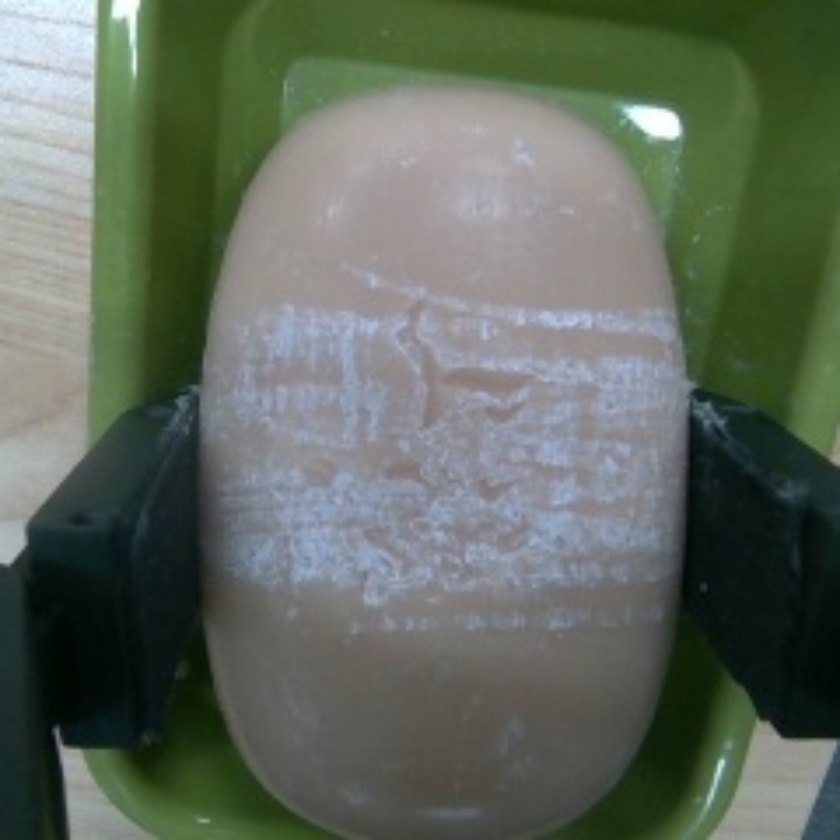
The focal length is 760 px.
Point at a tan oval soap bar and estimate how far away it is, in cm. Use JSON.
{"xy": [446, 376], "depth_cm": 7.6}
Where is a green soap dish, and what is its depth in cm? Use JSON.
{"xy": [754, 96], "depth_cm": 10.9}
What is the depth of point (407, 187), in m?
0.079
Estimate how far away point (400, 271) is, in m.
0.077
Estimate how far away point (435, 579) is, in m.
0.079
